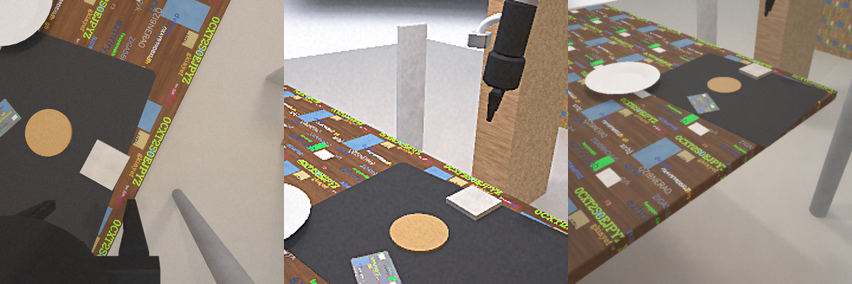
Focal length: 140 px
Judging by eye, the surface at 176,210 is 42.2 inches from the camera.
Seen from the camera, the plate @ 21,18 lies at a depth of 10.6 inches.
The z-distance from the camera to the coaster @ 49,132 is 10.2 inches.
In this image, the depth of the tile @ 105,165 is roughly 9.7 inches.
Looking through the camera, the surface at 118,86 is about 10.3 inches away.
The offset in depth of the surface at 224,112 relative to the surface at 131,28 is 32.2 inches.
The surface at 131,77 lies at roughly 10.2 inches from the camera.
From where the picture was taken, the surface at 140,104 is about 10.2 inches away.
